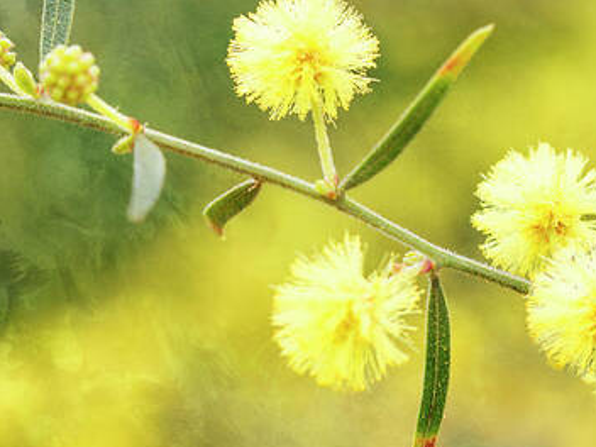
<question>How much jaw opening does the yellow wattle flower seen at 344,315 require (cm)?</question>
<answer>1.0 cm</answer>
<question>How far off is the yellow wattle flower seen at 344,315 from whoever took this picture?
[A] 54.1 cm
[B] 8.7 cm
[C] 15.9 cm
[D] 29.4 cm</question>
<answer>B</answer>
<question>Tell me how far it is between the yellow wattle flower seen at 344,315 and the elongated leaf seen at 432,385.
[A] 1.3 cm
[B] 2.6 cm</question>
<answer>A</answer>
<question>depth from camera for the fluffy yellow flower ball seen at 302,53
[A] 9.3 cm
[B] 18.1 cm
[C] 35.0 cm
[D] 67.9 cm</question>
<answer>A</answer>
